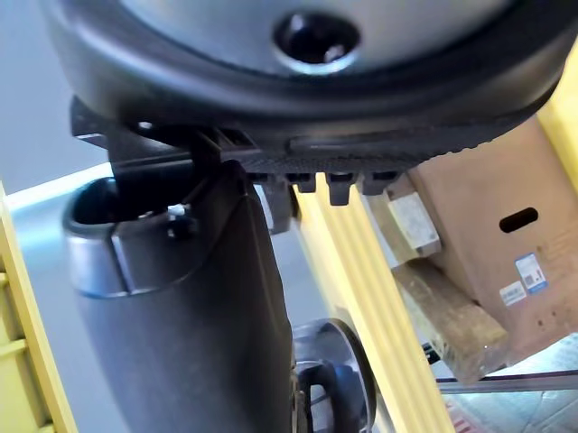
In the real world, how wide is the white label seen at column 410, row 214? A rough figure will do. Probably around 53 millimeters.
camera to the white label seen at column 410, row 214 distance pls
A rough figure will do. It's 466 millimeters away.
